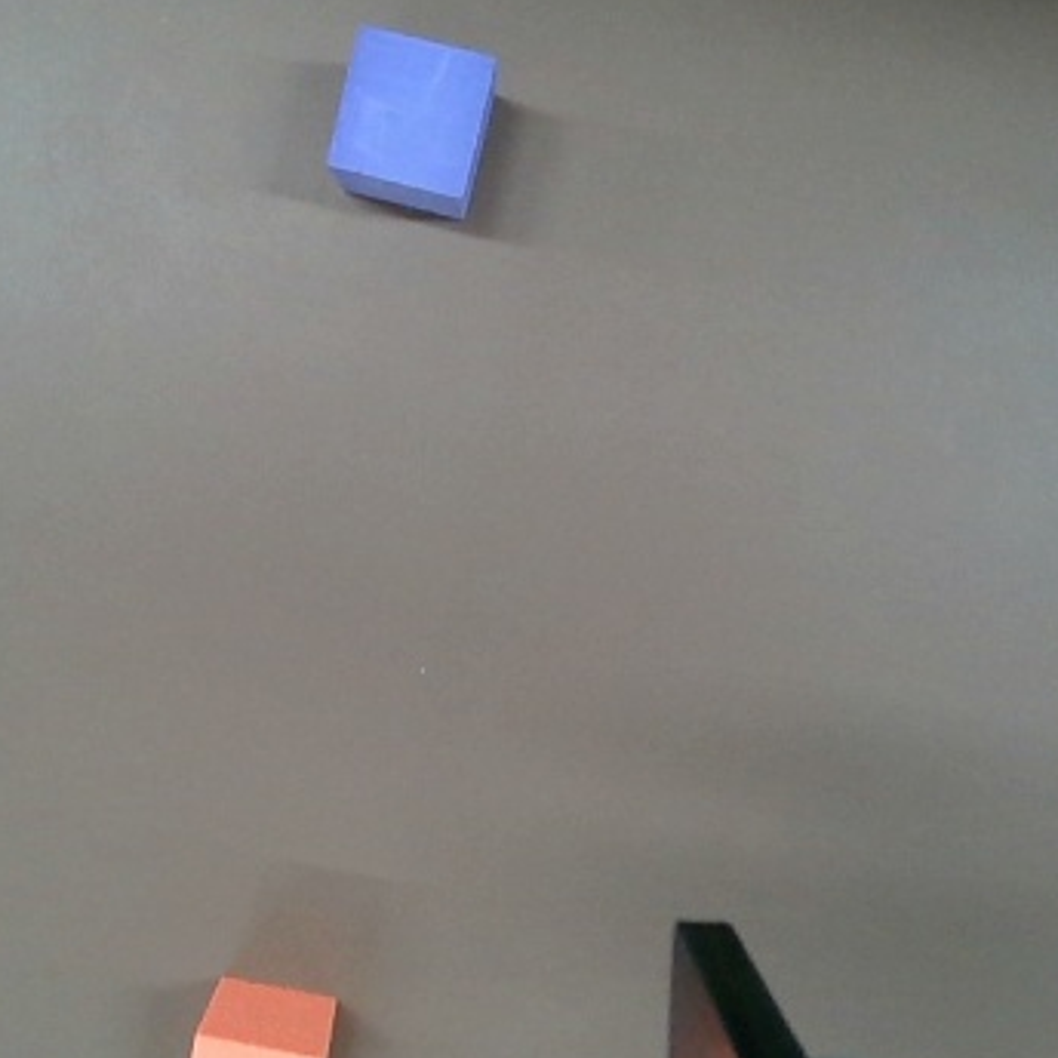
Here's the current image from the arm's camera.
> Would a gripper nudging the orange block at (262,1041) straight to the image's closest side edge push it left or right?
left
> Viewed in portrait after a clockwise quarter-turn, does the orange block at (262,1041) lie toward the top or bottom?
top
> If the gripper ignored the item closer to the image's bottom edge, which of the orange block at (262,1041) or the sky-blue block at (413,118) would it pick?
the sky-blue block
